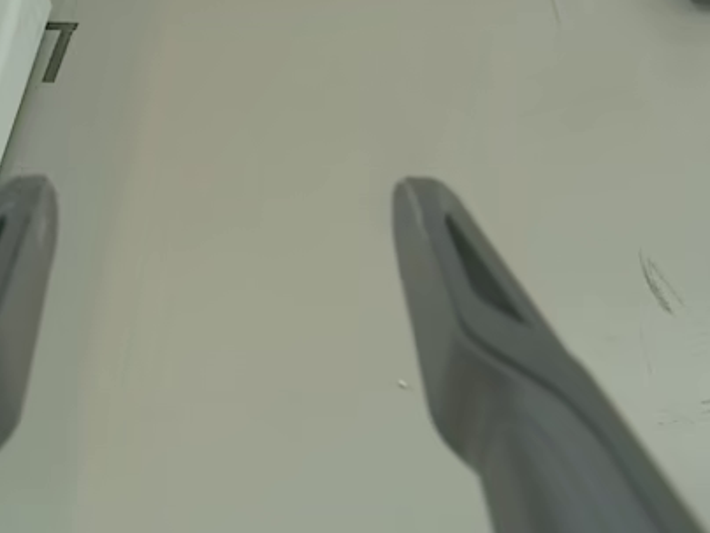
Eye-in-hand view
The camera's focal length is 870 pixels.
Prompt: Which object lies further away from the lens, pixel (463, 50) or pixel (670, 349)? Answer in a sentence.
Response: Pixel (463, 50) is farther.

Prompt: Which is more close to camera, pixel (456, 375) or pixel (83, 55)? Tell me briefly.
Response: Looks like pixel (456, 375).

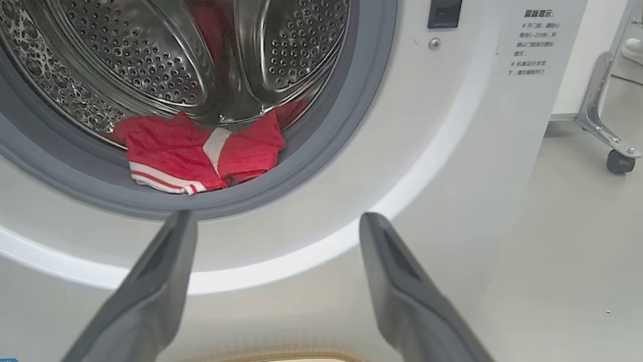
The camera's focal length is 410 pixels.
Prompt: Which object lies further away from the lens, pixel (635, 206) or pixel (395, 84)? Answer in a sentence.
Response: Pixel (635, 206) is farther.

